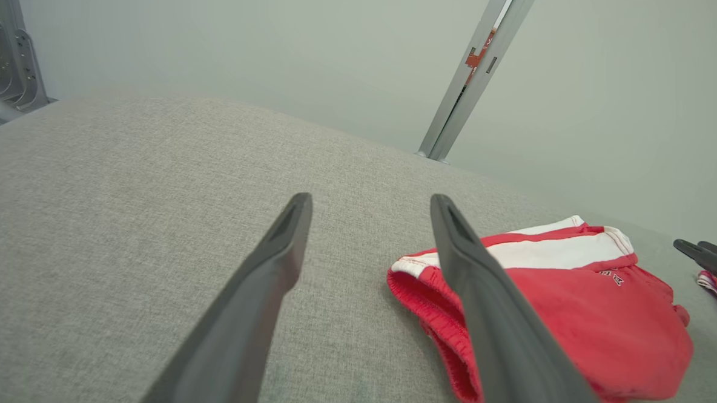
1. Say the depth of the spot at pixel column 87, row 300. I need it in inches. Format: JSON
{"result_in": 6.4}
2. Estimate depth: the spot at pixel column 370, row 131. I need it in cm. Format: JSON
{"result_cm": 72.2}
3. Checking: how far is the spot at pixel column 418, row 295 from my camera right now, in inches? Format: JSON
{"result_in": 8.0}
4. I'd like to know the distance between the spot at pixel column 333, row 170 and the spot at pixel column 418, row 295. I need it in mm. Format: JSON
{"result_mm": 167}
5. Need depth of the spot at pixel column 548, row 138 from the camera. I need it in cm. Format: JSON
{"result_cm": 69.8}
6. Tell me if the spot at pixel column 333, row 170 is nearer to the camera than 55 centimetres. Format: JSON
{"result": true}
